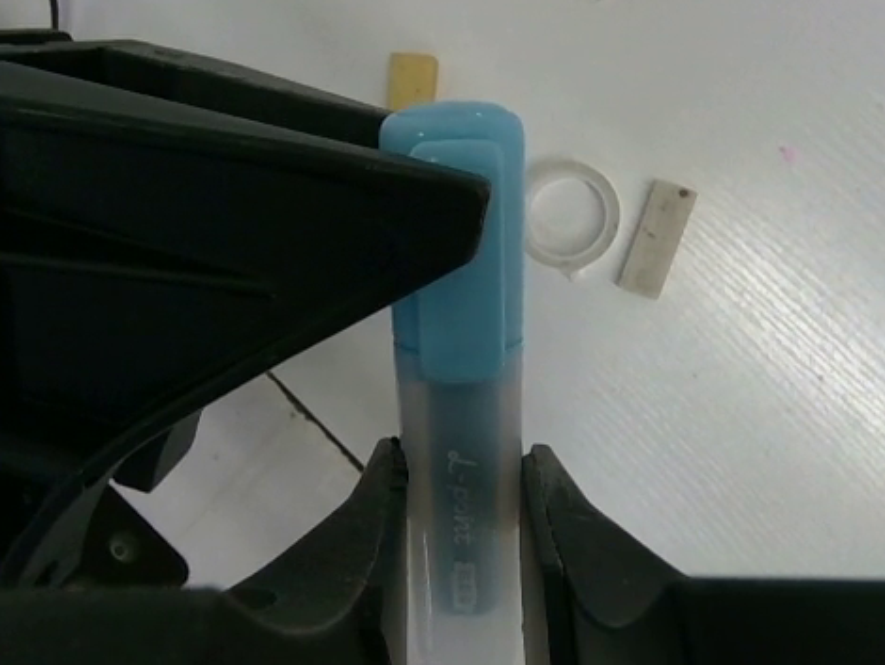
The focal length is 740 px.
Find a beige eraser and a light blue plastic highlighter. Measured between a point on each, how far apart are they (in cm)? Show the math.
Beige eraser: at (413, 70), depth ≈ 35.6 cm
Light blue plastic highlighter: at (458, 330), depth ≈ 12.6 cm
Gap in the image plane ≈ 13.1 cm
Depth gap = 35.6 − 12.6 = 23.0 cm
Straight-line distance = √(gap in the image plane² + depth gap²) = √(13.1² + 23.0²) = 26.5 cm
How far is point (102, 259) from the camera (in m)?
0.112
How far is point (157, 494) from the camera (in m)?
0.424
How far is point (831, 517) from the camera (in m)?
0.355
